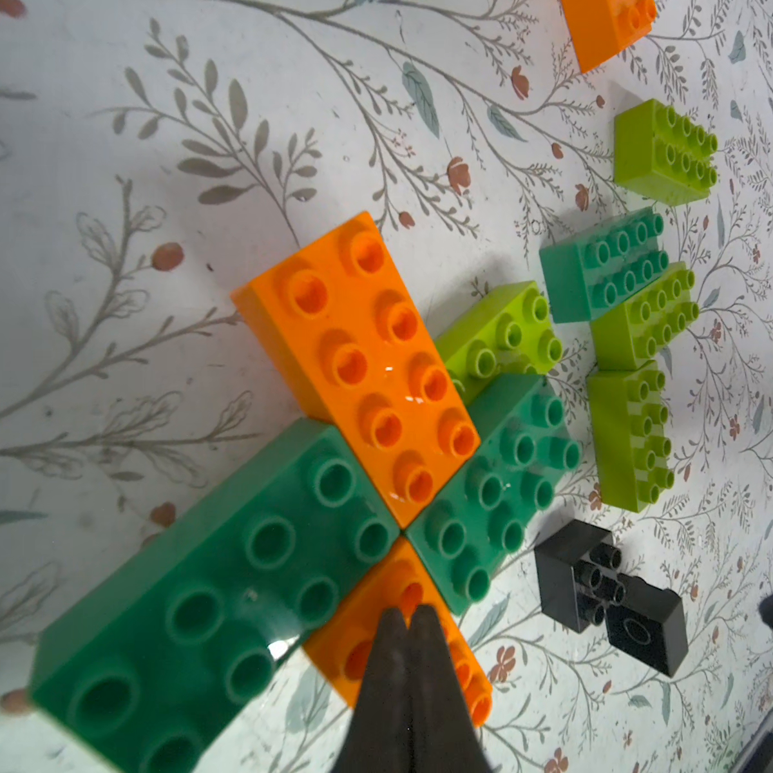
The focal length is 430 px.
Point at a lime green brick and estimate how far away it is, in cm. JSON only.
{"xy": [502, 339], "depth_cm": 14.2}
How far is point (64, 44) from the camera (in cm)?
9.3
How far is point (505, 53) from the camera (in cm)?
16.6
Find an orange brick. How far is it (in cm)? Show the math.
Pixel: (330, 312)
Edge pixels: (298, 252), (443, 484)
Size in pixels = √((443 − 298)² + (484 − 252)²) = 274 px
True size ≈ 5.9 cm
Depth = focal length × true size / size in pixels = 430 × 5.9 / 274 = 9.3 cm
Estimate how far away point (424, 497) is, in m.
0.101
